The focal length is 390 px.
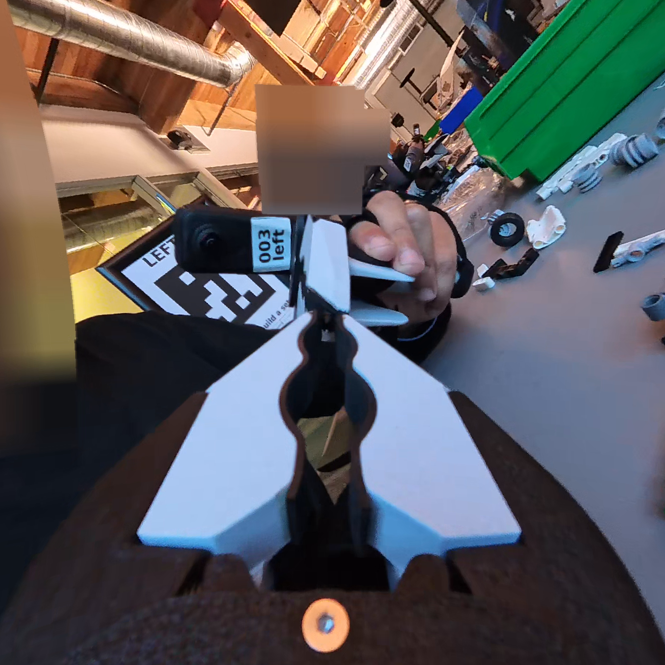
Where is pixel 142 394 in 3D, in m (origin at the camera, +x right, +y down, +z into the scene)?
(-0.185, 0.063, 0.372)

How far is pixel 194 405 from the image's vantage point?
0.297 ft

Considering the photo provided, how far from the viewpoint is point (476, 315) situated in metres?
0.331

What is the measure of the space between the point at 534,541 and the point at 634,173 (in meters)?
0.328

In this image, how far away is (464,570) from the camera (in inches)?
2.24

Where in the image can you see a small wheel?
(507, 229)

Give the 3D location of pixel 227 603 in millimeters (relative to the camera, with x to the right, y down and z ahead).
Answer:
(-14, 37, 49)

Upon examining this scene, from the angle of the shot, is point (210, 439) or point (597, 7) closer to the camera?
point (210, 439)

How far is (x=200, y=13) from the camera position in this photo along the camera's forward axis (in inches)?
138.54

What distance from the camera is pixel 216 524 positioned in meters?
0.063

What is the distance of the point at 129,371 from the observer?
0.389 metres

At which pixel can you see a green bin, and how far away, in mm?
(620, 20), 370 mm

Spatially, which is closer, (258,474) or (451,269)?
(258,474)

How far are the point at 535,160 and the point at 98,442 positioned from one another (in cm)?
50.8

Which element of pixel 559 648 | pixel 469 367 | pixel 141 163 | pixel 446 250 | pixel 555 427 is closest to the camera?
pixel 559 648

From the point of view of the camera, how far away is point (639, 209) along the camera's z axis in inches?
9.83

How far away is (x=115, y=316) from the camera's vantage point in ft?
1.481

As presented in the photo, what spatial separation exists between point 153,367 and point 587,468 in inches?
15.30

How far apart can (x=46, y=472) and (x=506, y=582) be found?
336 millimetres
